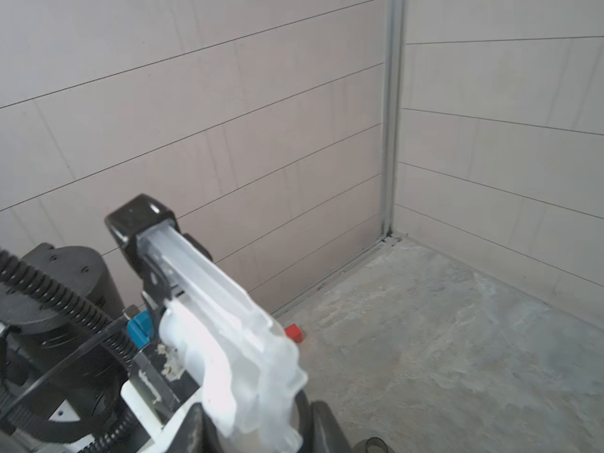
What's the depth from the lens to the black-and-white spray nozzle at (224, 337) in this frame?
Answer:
~7.9cm.
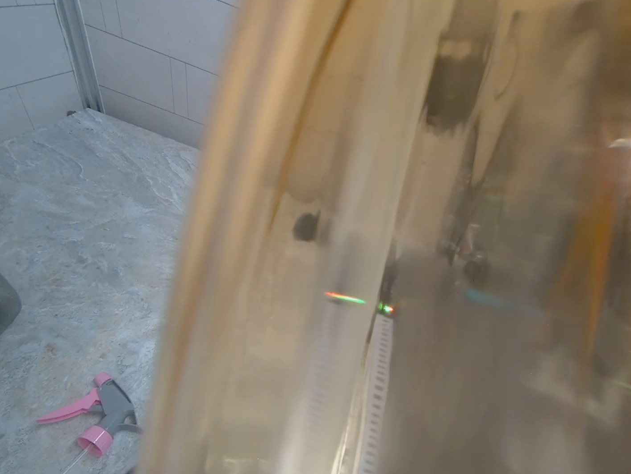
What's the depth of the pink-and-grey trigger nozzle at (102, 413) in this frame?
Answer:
~34.8cm.
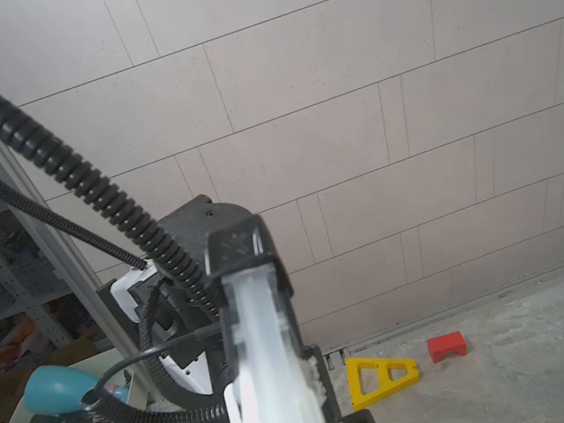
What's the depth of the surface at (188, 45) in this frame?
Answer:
~53.0cm.
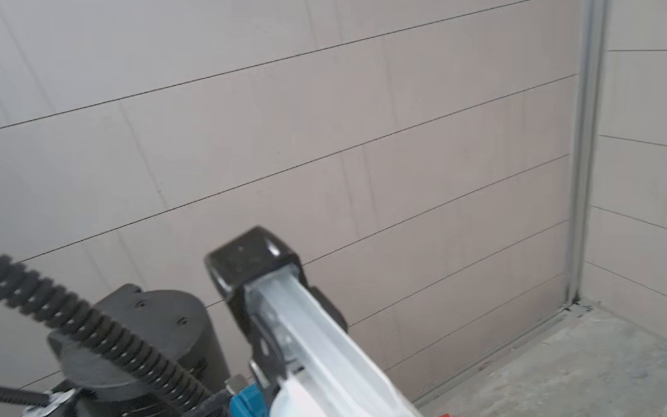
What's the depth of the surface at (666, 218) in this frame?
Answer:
~65.0cm.
